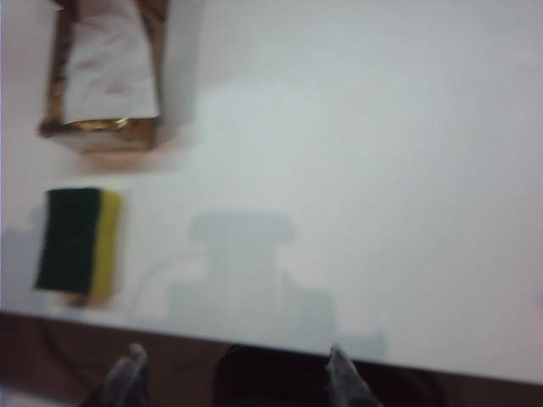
**what's the x/y/z offset of the sponge from the fingertips in mm? camera axes: x right, y down, z forward**
(-176, 11, 267)

